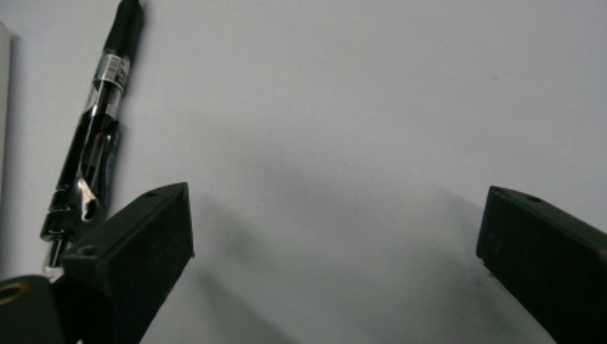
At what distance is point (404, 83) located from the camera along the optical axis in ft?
0.457

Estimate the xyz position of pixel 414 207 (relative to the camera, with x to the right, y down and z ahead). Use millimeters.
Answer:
(40, 12, 112)

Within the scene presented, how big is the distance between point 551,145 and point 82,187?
178mm

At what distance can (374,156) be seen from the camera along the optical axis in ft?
0.399

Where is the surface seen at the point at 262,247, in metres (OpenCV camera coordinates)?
(-0.013, 0.025, 0.105)

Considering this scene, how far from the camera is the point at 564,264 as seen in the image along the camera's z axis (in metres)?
0.062

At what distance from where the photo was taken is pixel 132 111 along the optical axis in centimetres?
13.3

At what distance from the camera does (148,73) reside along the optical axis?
144mm

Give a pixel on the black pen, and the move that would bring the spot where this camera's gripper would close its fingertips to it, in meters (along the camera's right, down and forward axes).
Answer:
[96, 135], offset (-0.086, -0.022, 0.004)

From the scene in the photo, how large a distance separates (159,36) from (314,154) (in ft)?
0.340

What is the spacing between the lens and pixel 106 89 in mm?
127

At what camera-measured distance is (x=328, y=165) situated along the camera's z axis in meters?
0.120

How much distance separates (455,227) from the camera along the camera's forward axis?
0.108 meters

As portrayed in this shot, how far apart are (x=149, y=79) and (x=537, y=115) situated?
171 mm

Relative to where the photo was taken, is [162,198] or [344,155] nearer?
[162,198]

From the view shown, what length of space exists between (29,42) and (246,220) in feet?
0.494

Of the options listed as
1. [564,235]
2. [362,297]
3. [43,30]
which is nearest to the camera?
[564,235]

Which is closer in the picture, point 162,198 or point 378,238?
point 162,198
